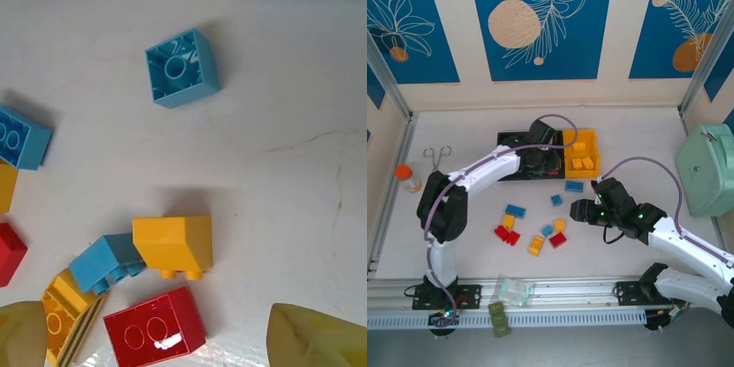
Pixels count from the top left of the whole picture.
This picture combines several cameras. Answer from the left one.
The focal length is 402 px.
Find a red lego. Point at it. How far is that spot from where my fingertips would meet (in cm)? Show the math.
Where the fingertips would meet: at (158, 322), depth ≈ 9.4 cm
Red lego: at (154, 331), depth ≈ 21.2 cm
Forward = object depth - fingertip depth = 21.2 - 9.4 = 11.8 cm
Right of the fingertips ≈ 0.0 cm
Down from the fingertips ≈ 4.7 cm
Total distance = √(forward² + right² + down²) = √(11.8² + 0.0² + 4.7²) = 12.7 cm
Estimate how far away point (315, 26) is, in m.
0.20
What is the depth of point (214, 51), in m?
0.23
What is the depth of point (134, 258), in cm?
22.8
